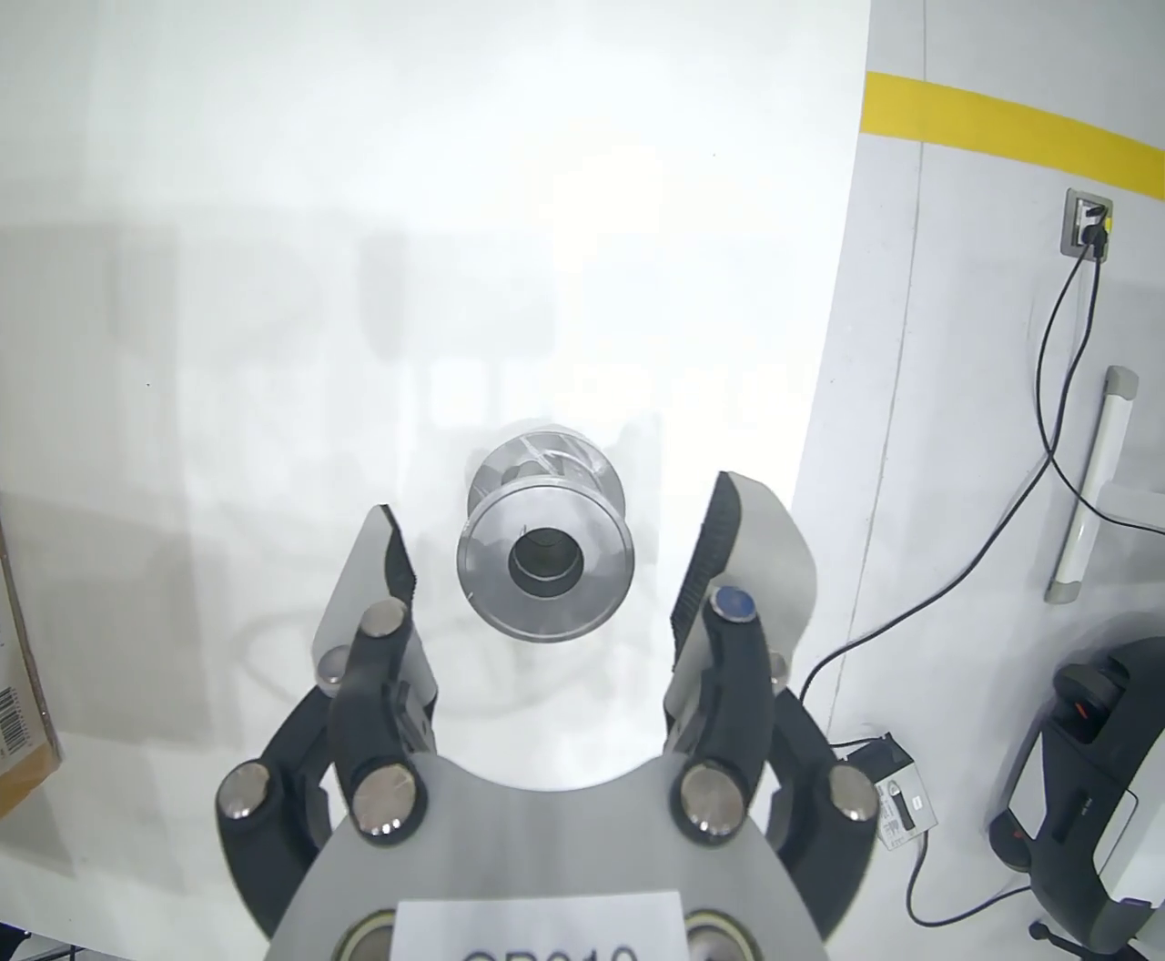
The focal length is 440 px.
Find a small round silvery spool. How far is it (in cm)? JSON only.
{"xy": [543, 549], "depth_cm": 11.5}
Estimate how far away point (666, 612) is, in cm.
18.8
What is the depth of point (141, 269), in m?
0.146
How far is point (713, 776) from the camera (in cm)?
5.8
